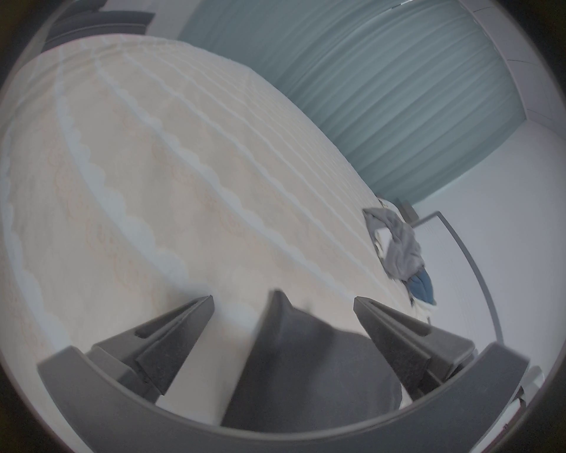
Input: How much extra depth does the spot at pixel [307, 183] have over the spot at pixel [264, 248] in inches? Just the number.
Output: 5.2
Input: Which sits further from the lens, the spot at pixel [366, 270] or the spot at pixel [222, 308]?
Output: spot at pixel [366, 270]
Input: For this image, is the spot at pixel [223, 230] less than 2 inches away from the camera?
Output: no
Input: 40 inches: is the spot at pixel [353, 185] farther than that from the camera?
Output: no
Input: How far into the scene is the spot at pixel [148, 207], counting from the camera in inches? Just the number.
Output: 3.2
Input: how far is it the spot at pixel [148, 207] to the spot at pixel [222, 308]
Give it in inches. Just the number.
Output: 3.2
